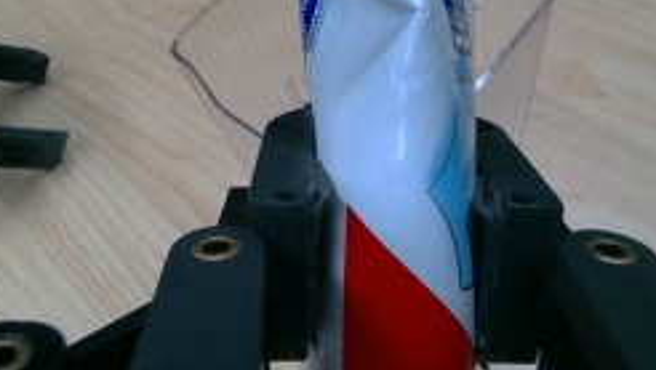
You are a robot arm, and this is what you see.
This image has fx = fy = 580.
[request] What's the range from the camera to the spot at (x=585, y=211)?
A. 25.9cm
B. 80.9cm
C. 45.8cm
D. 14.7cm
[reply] A.
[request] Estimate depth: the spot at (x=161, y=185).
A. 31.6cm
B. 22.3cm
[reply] A.
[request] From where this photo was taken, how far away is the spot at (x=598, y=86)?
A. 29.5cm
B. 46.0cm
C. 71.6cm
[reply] A.
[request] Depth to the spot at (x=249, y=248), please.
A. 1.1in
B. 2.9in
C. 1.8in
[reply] B.
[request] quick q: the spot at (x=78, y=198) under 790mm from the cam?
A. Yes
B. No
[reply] A.
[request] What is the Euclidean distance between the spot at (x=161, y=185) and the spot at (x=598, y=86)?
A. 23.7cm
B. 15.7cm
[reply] A.
